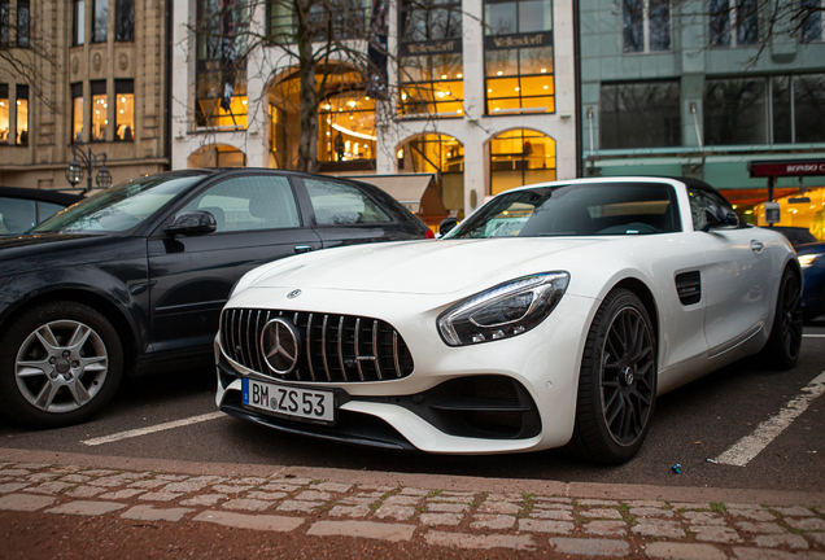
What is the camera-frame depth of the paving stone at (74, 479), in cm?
252.1
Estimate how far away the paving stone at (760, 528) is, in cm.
192.3
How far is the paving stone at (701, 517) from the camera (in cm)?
200.4
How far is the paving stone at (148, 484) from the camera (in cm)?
243.5
